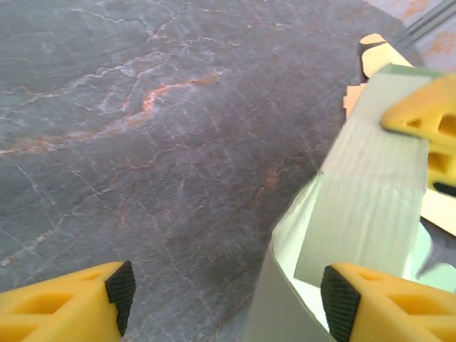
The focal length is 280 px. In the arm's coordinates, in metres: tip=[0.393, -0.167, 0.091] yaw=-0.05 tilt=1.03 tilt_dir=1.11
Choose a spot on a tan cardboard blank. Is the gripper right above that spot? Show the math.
Tan cardboard blank: pixel (439, 206)
Going straight down, the gripper lands at: (150, 289)
Error right in the image ~ 0.348 m
Error up in the image ~ 0.103 m
Image right, in the arm's axes = (cos(yaw), sin(yaw)) = (cos(-0.05), sin(-0.05)) = (0.999, -0.050)
Image up, in the arm's axes = (-sin(yaw), cos(yaw)) = (0.050, 0.999)
Move = error right * image right + error up * image up = 0.348 * (0.999, -0.050) + 0.103 * (0.050, 0.999) = (0.353, 0.085) m
Target = tip + move = (0.393, -0.167) + (0.353, 0.085) = (0.746, -0.082) m
Length of the move = sqrt(0.353**2 + 0.085**2) = 0.363 m
Lined up (within 0.02 m)? 0.363 >= 0.02, so no
